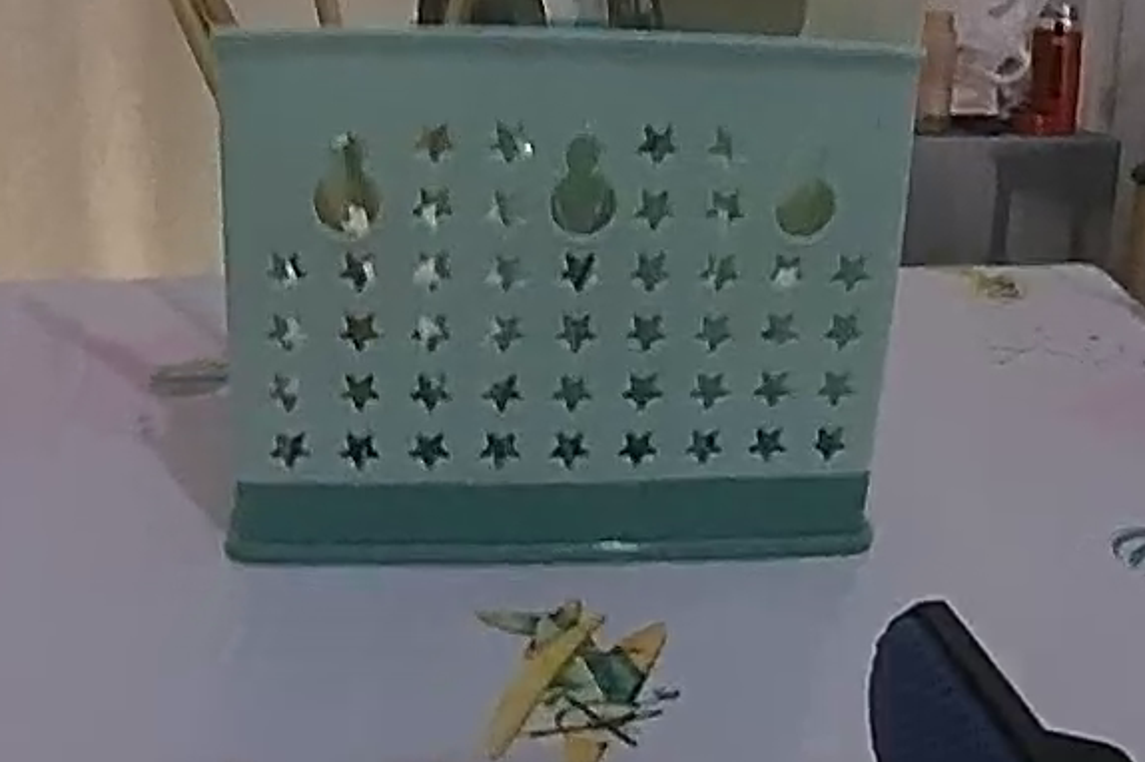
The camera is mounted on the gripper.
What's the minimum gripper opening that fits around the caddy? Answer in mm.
189
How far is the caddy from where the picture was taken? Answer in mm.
331
